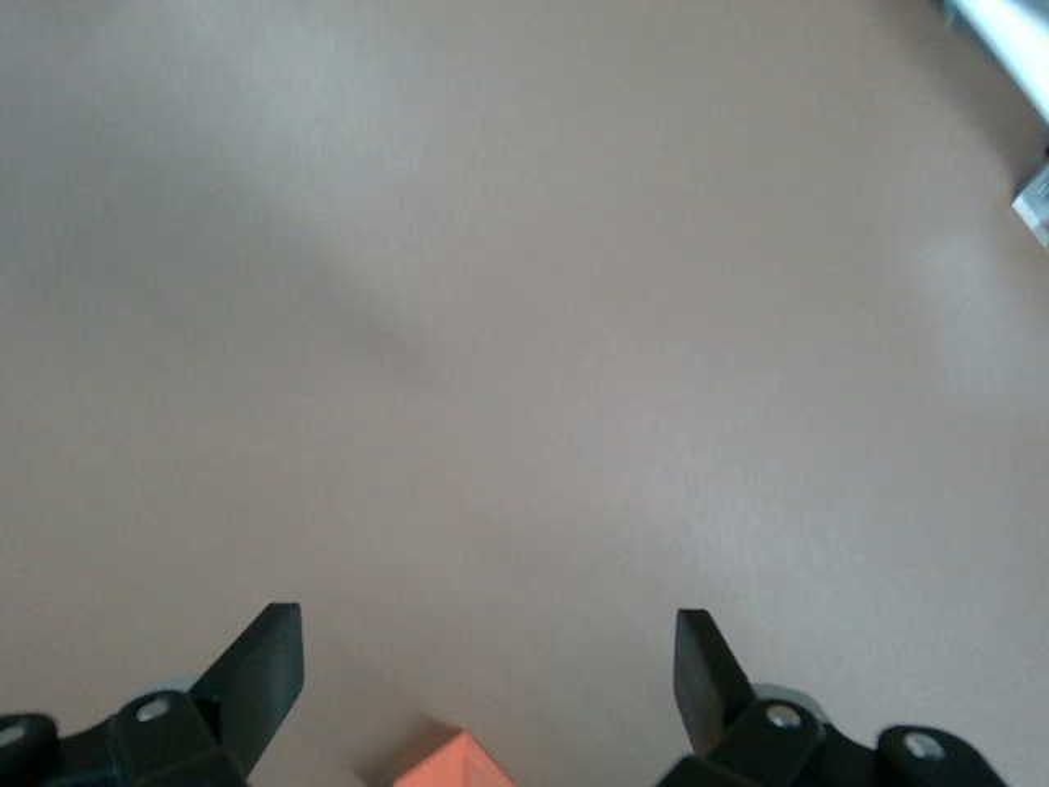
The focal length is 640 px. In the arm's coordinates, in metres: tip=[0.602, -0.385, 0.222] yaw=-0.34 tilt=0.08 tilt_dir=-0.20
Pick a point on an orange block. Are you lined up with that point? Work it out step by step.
Orange block: at (461, 763)
Where the gripper would land: (484, 473)
Offset right in the image: about -0.019 m
Offset up in the image: about -0.186 m
Image right, in the arm's axes = (cos(yaw), sin(yaw)) = (cos(-0.34), sin(-0.34)) = (0.943, -0.333)
Image up, in the arm's axes = (-sin(yaw), cos(yaw)) = (0.333, 0.943)
Move = offset right * image right + offset up * image up = -0.019 * (0.943, -0.333) + (-0.186) * (0.333, 0.943) = (-0.080, -0.169) m
Goal = tip + move = (0.602, -0.385) + (-0.080, -0.169) = (0.522, -0.554) m
Distance to move = sqrt((-0.080)^2 + (-0.169)^2) = 0.187 m
Lined up (within 0.02 m)? 0.187 >= 0.02, so no
